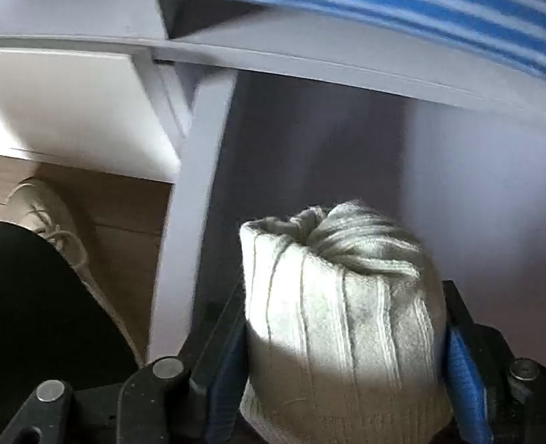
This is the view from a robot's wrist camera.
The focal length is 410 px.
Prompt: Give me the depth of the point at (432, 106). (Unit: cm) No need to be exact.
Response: 29 cm

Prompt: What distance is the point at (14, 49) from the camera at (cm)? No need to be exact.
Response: 17 cm

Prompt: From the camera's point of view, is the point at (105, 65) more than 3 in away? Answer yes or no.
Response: Yes

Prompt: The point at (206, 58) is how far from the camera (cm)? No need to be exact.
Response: 19 cm

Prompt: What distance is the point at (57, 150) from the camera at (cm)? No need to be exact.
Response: 31 cm

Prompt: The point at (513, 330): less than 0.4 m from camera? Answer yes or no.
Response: Yes

